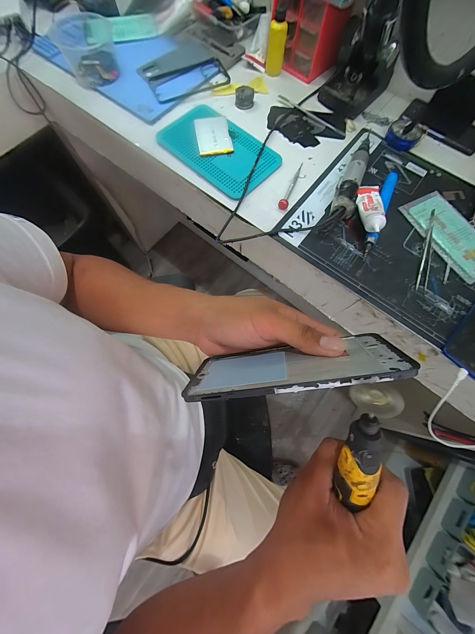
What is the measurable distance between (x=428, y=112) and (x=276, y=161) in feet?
1.122

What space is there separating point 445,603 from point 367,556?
824 mm

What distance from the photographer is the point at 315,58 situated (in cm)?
49.1

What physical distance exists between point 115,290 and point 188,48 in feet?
1.963

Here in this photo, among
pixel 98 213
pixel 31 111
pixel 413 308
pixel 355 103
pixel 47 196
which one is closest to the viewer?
pixel 413 308

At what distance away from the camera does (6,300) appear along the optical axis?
0.553 feet

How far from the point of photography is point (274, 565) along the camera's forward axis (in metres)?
0.184

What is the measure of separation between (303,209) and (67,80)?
0.560 m

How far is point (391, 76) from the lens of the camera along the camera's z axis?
1.591 feet

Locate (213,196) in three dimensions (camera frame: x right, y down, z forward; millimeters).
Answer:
(-43, -220, 428)

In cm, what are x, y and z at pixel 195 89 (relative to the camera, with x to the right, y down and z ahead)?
(-8.9, -47.8, 49.4)

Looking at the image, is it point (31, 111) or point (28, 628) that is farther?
point (31, 111)

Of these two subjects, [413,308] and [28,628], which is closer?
[28,628]

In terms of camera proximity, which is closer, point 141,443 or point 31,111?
point 141,443

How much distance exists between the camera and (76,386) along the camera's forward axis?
0.177 meters

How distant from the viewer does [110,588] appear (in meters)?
0.169

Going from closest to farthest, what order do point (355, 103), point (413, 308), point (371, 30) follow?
point (413, 308)
point (371, 30)
point (355, 103)

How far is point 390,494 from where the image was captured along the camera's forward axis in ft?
0.542

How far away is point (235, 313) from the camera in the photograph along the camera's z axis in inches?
8.01

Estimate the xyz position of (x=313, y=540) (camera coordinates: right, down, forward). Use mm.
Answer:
(54, 159, 168)

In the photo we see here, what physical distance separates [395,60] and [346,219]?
34.8cm

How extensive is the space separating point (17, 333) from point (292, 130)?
56.7 cm

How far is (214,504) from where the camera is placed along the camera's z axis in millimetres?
422
